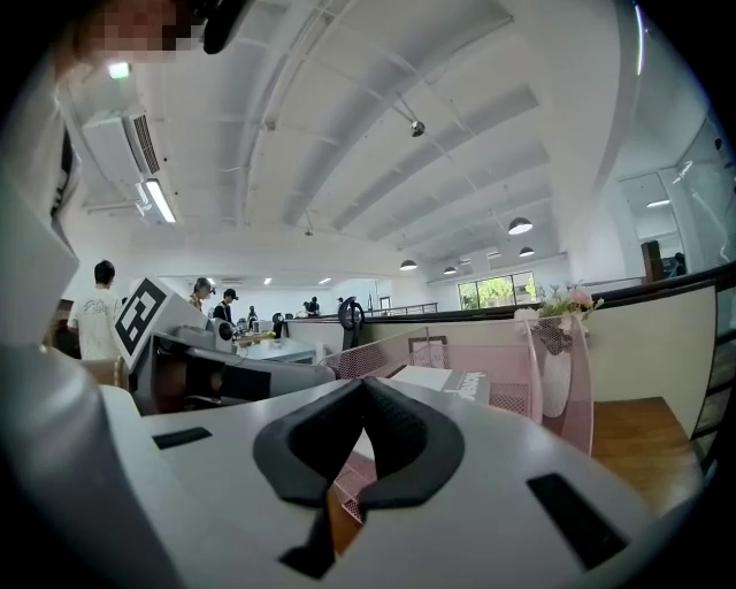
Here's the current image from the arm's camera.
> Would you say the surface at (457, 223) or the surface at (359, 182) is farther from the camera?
the surface at (457, 223)
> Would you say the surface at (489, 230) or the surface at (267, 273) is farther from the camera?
the surface at (489, 230)
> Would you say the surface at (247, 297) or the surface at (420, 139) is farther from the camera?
the surface at (247, 297)
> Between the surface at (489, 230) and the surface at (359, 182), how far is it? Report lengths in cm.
approximately 447 centimeters
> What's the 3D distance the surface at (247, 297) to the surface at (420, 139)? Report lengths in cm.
approximately 565 centimeters
